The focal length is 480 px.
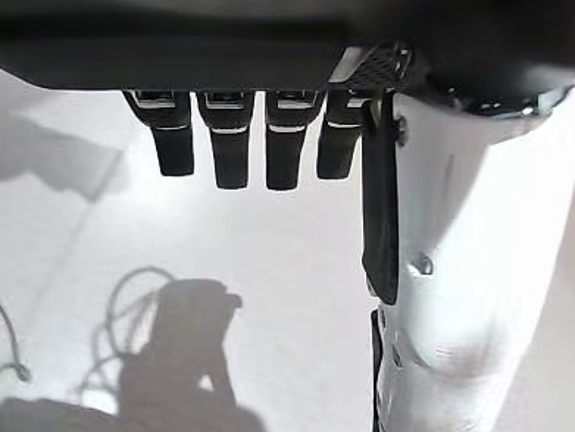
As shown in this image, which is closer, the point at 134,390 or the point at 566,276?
the point at 134,390

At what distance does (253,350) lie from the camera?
0.61m

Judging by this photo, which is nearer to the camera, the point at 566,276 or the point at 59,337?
the point at 59,337

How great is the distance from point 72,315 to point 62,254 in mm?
82

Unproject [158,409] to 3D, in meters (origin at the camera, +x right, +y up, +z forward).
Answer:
(-0.153, -0.228, 0.555)

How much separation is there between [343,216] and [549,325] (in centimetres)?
33.6

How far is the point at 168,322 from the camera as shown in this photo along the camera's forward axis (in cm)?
60.0

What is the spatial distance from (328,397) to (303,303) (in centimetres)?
12.3

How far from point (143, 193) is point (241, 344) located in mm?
252

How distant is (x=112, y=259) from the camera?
61.8 centimetres

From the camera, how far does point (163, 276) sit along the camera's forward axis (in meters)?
0.62

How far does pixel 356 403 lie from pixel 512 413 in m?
0.21

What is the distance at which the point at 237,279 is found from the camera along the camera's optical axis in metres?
0.64

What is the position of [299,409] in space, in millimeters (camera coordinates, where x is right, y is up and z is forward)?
(13, -240, 592)

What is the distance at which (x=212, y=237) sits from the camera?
66.2 centimetres

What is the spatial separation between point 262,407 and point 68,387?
0.23 m

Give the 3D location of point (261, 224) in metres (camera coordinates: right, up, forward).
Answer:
(-0.039, -0.012, 0.687)

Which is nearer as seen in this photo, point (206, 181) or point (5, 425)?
point (5, 425)

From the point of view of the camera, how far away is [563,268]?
30.07 inches

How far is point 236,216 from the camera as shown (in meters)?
0.68

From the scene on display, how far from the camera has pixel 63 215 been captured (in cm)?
62.8
